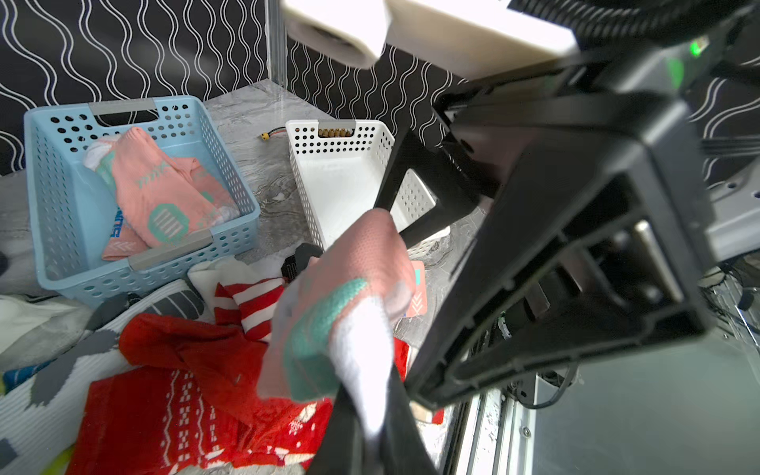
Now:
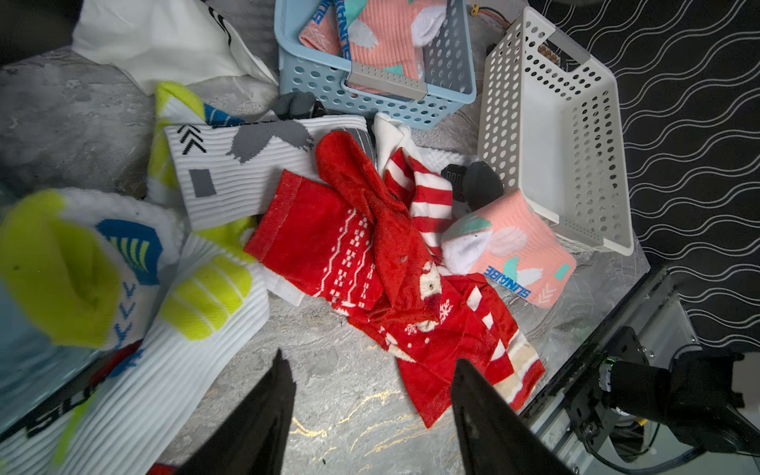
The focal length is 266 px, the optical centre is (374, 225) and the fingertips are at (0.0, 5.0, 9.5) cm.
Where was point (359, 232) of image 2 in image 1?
[187, 385]
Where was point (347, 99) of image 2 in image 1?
[158, 275]
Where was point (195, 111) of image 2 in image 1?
out of view
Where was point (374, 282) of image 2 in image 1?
[220, 418]
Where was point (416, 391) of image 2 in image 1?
out of view
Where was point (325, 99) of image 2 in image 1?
[138, 287]
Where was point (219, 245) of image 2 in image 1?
out of view
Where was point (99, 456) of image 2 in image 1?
out of view
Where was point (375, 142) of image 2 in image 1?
[197, 291]
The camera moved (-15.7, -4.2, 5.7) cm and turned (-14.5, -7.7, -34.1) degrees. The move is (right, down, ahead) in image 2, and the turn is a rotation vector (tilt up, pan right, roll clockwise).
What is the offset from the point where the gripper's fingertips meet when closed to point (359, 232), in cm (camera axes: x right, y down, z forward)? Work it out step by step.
Same point in image 1: (187, 385)
Lens distortion: small
With the camera's turn undone = (187, 385) rotated by (14.5, 7.7, 34.1) degrees = (213, 198)
Shift in x = 213 - 359 = -146 px
Pixels from centre = 213 - 374 = -161 px
Depth = (focal length * move right - pixels from centre * move ahead) / shift = (266 * (-15.7) - (-161) * 5.7) / (-146) = (-4176.2 - (-917.7)) / (-146) = -3258.5 / (-146) = 22.3 cm
Right of the camera = (x - centre x) * depth / focal length = (359 - 374) * 22.3 / 266 = -1.3 cm
Down from the camera = (y - centre y) * depth / focal length = (232 - 225) * 22.3 / 266 = 0.6 cm
Offset = (right, down, depth) - fingertips = (-1.3, 0.6, 22.3) - (0.0, 5.0, 9.5) = (-1.3, -4.4, 12.8) cm
Is that point where the fingertips would close? no
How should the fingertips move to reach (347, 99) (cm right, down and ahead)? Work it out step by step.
Same point in image 1: (158, 275)
Lens distortion: small
With the camera's turn undone = (158, 275) rotated by (14.5, 7.7, 34.1) degrees = (230, 97)
Shift in x = 230 - 347 = -117 px
Pixels from centre = 230 - 374 = -144 px
Depth = (focal length * move right - pixels from centre * move ahead) / shift = (266 * (-15.7) - (-144) * 5.7) / (-117) = (-4176.2 - (-820.8)) / (-117) = -3355.4 / (-117) = 28.7 cm
Right of the camera ≈ -2.9 cm
Down from the camera ≈ -12.6 cm
Offset = (right, down, depth) - fingertips = (-2.9, -12.6, 28.7) - (0.0, 5.0, 9.5) = (-2.9, -17.6, 19.2) cm
Is that point where the fingertips would close? no
